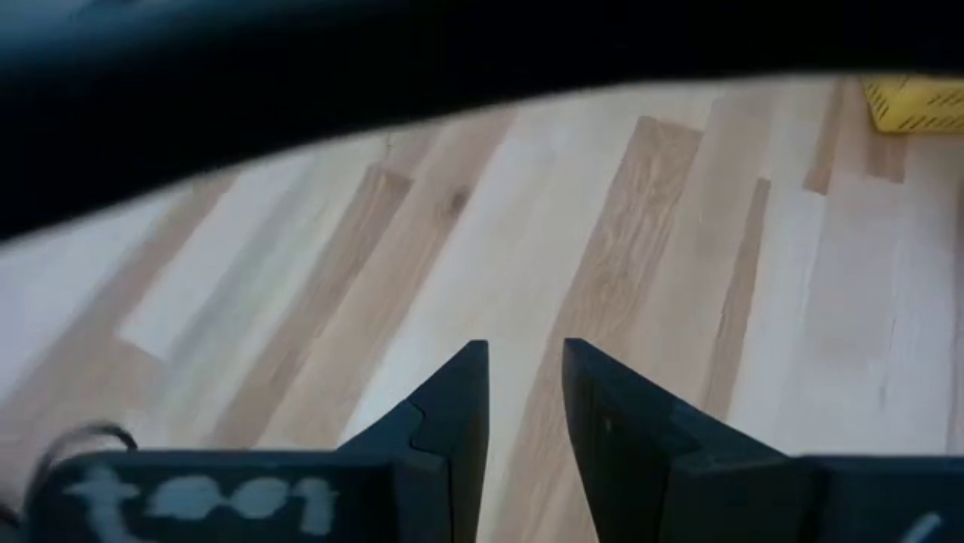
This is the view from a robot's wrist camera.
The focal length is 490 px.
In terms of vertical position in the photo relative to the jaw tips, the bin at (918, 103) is further up.
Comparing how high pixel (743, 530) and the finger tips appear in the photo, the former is lower.
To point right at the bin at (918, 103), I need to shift 26.8 centimeters right and 5.4 centimeters up.
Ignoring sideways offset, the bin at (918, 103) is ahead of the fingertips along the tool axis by 23.5 centimeters.
